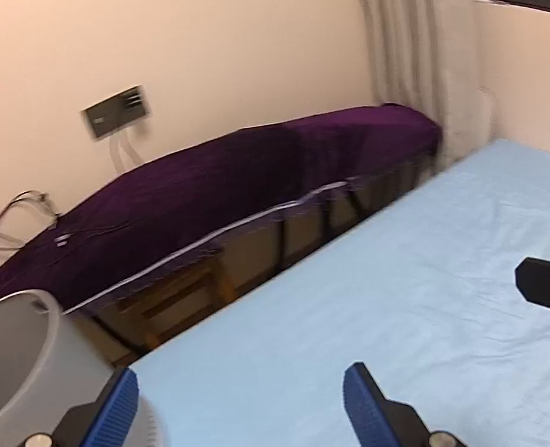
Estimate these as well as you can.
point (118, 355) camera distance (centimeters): 117.1
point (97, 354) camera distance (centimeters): 41.0
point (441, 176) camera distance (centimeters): 96.5
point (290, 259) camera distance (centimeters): 144.1
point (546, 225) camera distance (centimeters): 70.8
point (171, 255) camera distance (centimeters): 81.2
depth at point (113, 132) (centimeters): 90.9
